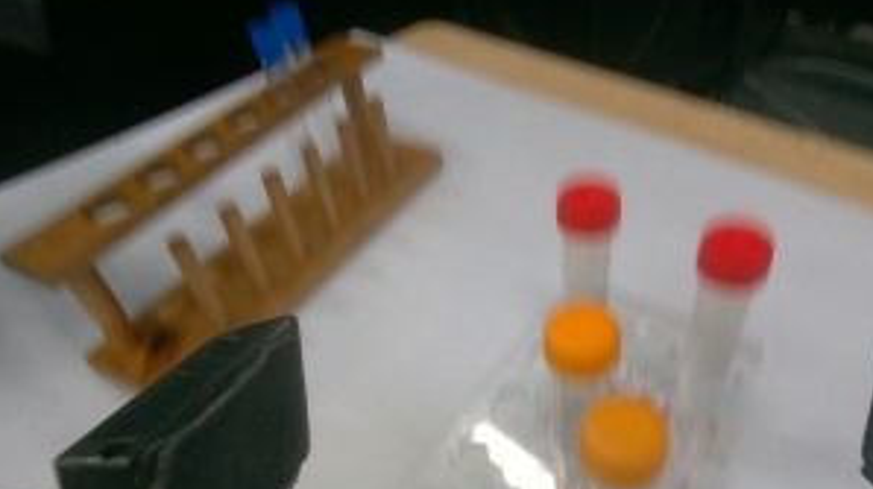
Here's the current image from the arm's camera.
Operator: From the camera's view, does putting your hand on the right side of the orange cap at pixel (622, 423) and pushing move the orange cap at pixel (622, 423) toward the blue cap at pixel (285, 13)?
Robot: yes
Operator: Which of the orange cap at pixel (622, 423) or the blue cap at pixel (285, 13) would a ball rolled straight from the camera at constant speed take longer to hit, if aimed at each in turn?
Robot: the blue cap
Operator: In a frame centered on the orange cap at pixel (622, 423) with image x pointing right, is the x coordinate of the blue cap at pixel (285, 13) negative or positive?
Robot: negative
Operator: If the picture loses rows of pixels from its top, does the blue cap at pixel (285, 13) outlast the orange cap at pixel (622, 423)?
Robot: no
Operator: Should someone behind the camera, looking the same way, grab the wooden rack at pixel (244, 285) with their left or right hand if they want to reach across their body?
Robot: right
